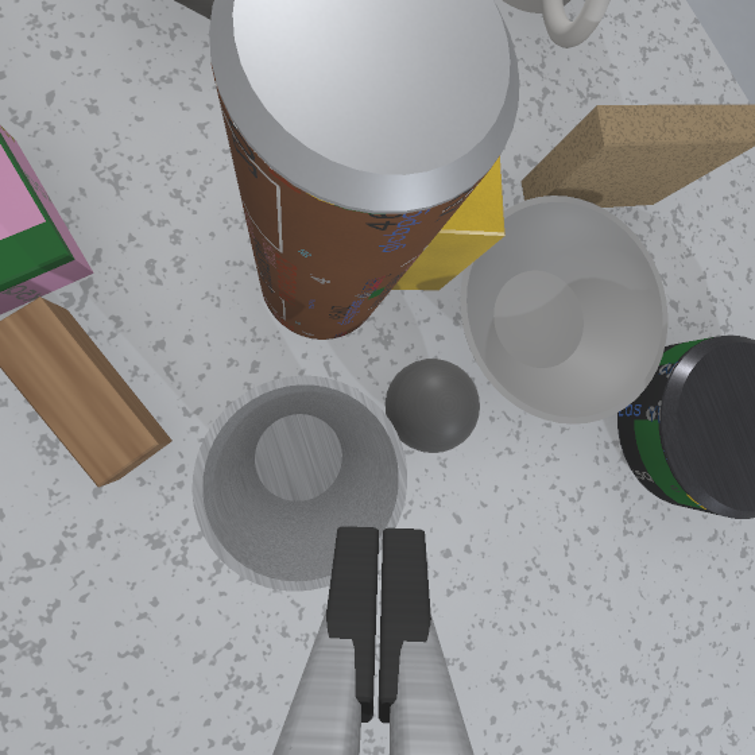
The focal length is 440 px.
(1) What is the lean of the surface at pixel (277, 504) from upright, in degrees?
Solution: 9°
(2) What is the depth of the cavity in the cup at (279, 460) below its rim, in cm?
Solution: 7 cm
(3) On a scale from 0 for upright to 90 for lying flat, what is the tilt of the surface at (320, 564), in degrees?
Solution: 5°
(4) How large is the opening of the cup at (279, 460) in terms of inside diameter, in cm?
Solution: 5 cm
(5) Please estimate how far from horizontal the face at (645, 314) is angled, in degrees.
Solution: 51°
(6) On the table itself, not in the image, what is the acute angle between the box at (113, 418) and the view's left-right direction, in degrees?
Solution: 52°
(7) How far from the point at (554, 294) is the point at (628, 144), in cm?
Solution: 7 cm
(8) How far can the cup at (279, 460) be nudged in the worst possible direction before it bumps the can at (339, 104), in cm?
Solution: 2 cm
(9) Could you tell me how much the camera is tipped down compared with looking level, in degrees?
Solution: 78°
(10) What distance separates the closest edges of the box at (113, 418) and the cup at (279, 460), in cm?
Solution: 3 cm
